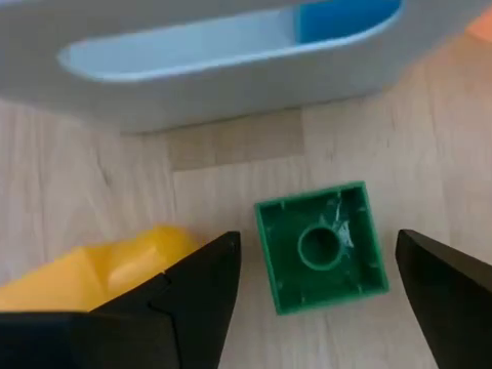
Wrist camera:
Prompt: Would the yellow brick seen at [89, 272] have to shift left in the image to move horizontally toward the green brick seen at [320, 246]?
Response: no

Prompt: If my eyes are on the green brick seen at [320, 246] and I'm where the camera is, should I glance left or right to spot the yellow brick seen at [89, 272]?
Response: left

